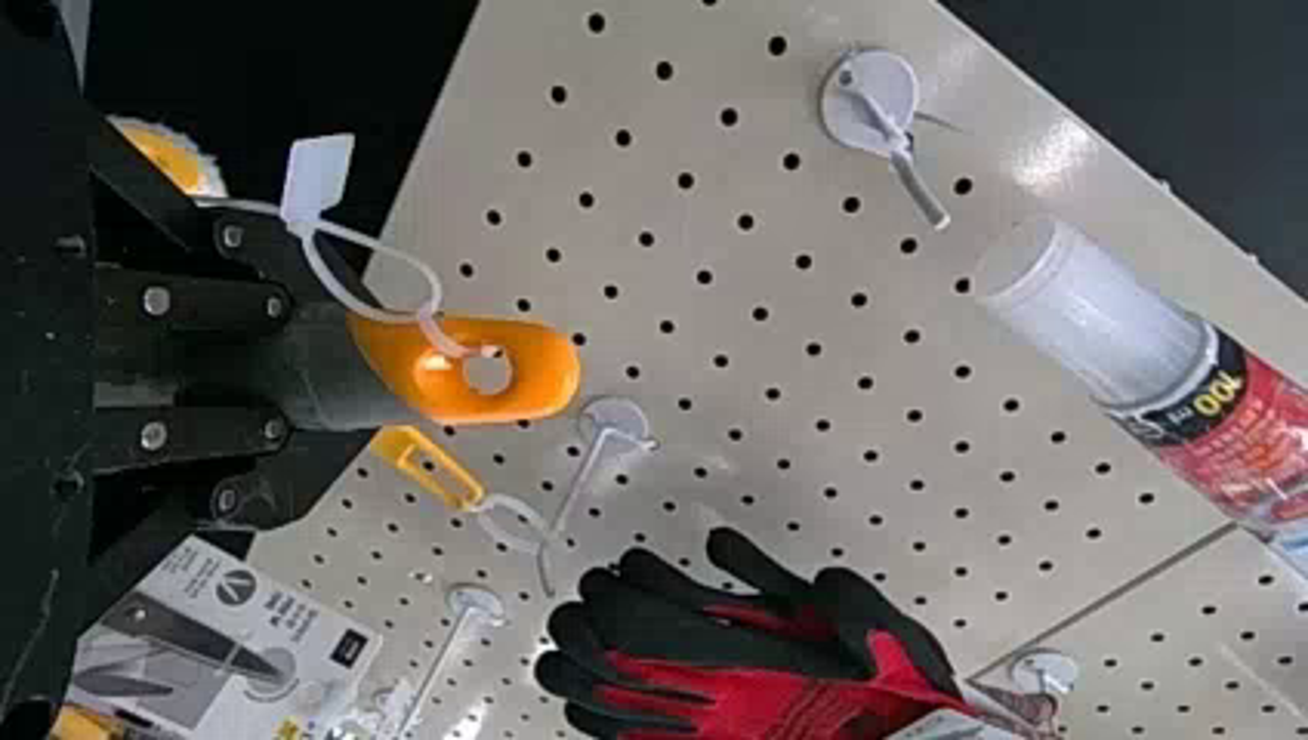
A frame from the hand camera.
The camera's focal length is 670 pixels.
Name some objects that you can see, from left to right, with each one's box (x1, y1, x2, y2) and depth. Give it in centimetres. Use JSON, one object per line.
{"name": "white pegboard hook", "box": [398, 586, 506, 737], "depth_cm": 40.6}
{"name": "red and black glove", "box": [537, 530, 972, 740], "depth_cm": 22.7}
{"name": "white pegboard hook", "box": [537, 398, 657, 598], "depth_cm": 32.2}
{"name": "white pegboard hook", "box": [821, 49, 950, 231], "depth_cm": 23.3}
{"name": "red spray can", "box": [978, 216, 1308, 558], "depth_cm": 17.7}
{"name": "white pegboard hook", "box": [1009, 651, 1080, 697], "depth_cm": 37.0}

